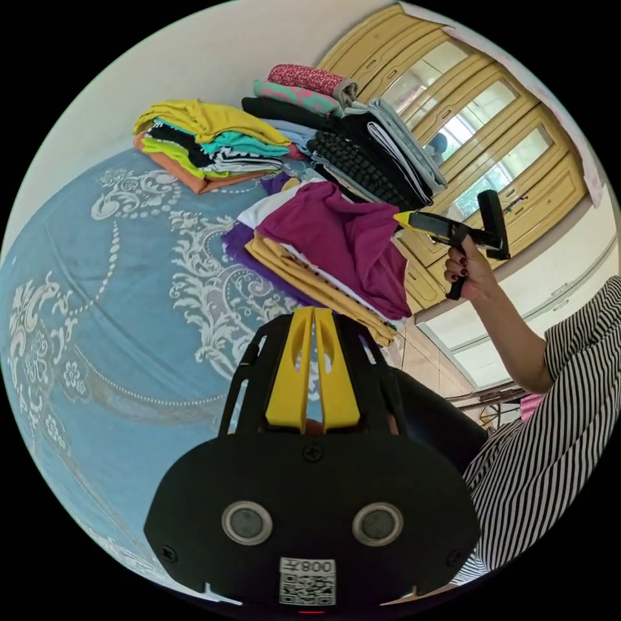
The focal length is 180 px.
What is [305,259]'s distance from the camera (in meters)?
0.32

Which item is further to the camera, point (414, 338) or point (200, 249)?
point (414, 338)

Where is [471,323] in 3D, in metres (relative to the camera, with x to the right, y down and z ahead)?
(1.718, 0.065, 1.546)

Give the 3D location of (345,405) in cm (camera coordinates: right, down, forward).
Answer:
(1.3, 3.5, 6.7)

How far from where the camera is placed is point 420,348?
1.84 metres

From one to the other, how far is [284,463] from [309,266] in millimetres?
335

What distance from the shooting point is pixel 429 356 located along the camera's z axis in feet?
6.21

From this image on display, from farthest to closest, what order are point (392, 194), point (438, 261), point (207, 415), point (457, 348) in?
point (457, 348), point (438, 261), point (392, 194), point (207, 415)

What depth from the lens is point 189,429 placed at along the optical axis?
0.18 metres

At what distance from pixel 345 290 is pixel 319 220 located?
157 millimetres

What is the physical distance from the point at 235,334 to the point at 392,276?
345mm

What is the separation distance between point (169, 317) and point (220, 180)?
0.37 meters

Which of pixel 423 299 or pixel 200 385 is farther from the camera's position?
pixel 423 299

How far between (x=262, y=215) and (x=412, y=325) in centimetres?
200.8

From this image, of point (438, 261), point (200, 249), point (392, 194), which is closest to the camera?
point (200, 249)

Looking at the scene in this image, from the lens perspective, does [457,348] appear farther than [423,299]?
Yes

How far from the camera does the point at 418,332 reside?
1.91 meters

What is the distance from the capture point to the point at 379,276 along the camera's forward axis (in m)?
0.35

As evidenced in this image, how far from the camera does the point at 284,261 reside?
1.067 ft

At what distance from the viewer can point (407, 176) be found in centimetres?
43.7

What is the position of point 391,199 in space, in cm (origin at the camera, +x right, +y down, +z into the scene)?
(25.7, -38.8, 49.6)

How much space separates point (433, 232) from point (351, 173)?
448 mm

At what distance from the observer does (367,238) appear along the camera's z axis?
13.62 inches
